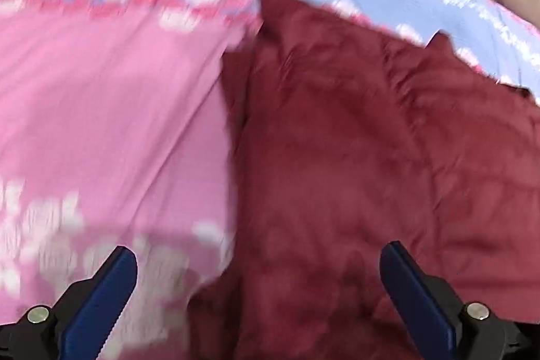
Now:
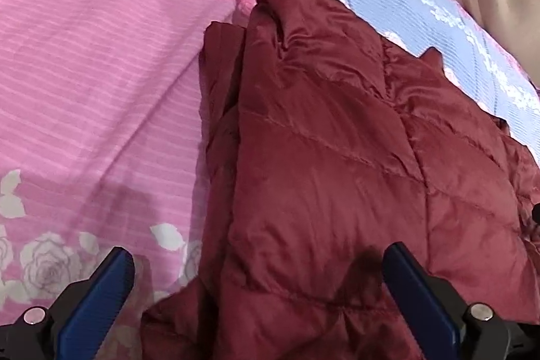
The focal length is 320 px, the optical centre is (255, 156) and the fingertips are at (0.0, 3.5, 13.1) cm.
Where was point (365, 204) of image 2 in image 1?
[365, 191]
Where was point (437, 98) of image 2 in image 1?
[440, 82]
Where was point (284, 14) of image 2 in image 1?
[283, 35]
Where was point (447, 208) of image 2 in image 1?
[454, 182]
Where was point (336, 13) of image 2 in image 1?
[331, 24]
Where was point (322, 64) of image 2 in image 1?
[320, 75]
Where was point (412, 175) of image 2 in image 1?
[413, 158]
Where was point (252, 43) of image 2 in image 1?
[257, 67]
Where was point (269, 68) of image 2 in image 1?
[270, 89]
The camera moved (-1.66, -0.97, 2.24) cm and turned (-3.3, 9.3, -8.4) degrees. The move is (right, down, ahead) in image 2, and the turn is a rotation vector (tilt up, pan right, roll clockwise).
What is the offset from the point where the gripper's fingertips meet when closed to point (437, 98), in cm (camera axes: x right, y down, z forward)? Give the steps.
In image 1: (440, 82)
Lens distortion: too large to triangulate
Estimated depth ≈ 18.6 cm
Right of the camera ≈ 12.1 cm
Down from the camera ≈ -3.9 cm
From the fingertips = (right, down, depth) - fingertips = (12.1, -3.9, 18.6) - (0.0, 3.5, 13.1) = (12.1, -7.4, 5.5) cm
Between the fingers? no
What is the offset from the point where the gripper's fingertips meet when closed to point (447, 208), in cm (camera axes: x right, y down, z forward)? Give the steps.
In image 1: (454, 182)
Lens distortion: significant, but it mostly cancels in the depth
With the camera's turn undone = (454, 182) rotated by (3.3, -9.3, 8.4) degrees = (383, 185)
Disparity in x = 383 - 447 = -64 px
Pixels from centre = 383 - 255 = 128 px
Depth = (focal length * move right - pixels from centre * move ahead) / disparity = (320 * (-1.66) - 128 * 2.24) / (-64) = (-531.2 - 286.72) / (-64) = -817.92 / (-64) = 12.8 cm
Right of the camera ≈ 8.9 cm
Down from the camera ≈ 2.4 cm
From the fingertips = (right, down, depth) - fingertips = (8.9, 2.4, 12.8) - (0.0, 3.5, 13.1) = (8.9, -1.1, -0.3) cm
Between the fingers? no
